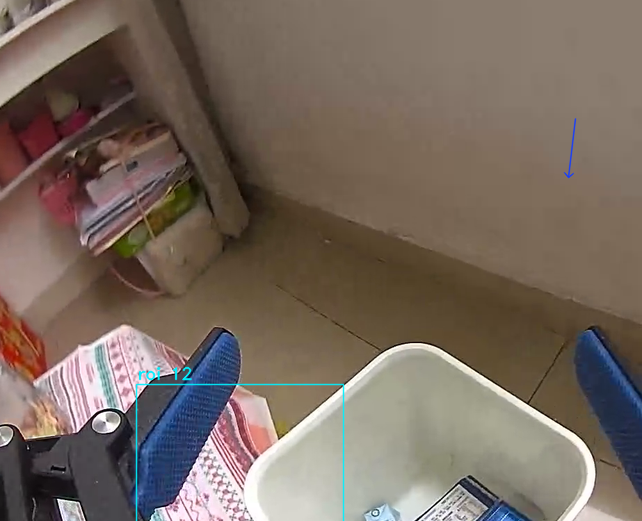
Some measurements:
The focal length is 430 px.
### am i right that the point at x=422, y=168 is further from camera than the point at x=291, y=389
Nope

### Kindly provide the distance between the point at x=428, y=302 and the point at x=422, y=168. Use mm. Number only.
260

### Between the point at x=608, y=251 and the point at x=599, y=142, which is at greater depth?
point at x=608, y=251

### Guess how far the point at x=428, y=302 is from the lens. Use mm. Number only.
745

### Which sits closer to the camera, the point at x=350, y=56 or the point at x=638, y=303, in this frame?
point at x=638, y=303

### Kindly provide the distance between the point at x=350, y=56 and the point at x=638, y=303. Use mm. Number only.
519

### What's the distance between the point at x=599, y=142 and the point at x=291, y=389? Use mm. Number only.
605

